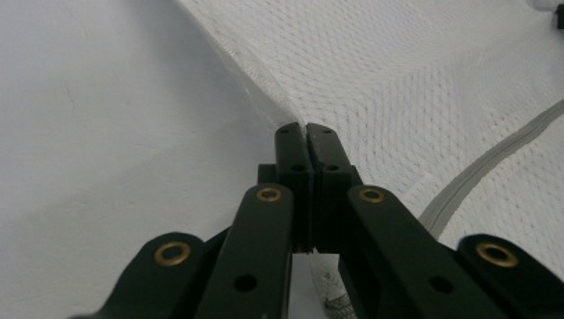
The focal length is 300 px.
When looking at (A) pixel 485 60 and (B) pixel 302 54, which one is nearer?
(B) pixel 302 54

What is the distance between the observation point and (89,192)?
11.1cm

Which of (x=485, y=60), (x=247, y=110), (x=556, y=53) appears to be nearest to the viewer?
(x=247, y=110)

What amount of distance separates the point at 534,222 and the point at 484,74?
12.0 centimetres

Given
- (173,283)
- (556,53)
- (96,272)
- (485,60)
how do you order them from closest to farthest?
1. (173,283)
2. (96,272)
3. (485,60)
4. (556,53)

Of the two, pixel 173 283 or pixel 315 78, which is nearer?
pixel 173 283

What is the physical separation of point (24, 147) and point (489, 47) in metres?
0.322

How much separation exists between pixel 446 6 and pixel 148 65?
0.843 feet

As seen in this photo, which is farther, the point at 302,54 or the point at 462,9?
the point at 462,9

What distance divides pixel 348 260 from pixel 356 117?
0.105 meters

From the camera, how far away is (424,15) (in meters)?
0.243

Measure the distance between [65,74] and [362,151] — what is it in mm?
143

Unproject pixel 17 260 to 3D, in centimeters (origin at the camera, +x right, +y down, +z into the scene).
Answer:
(-8.5, 3.2, 9.7)

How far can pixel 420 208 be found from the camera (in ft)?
0.525

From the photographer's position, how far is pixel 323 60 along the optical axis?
0.181 meters

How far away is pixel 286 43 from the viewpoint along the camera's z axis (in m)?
0.175

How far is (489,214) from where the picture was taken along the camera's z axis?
175 mm

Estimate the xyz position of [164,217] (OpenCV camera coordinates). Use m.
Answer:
(-0.045, 0.022, 0.116)

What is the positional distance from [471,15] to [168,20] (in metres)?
0.266

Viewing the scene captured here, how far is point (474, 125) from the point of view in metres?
0.207

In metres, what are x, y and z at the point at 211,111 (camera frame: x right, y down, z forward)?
(-0.033, -0.022, 0.141)

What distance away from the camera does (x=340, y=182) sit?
0.083 metres

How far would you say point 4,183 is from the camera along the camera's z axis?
0.104 metres
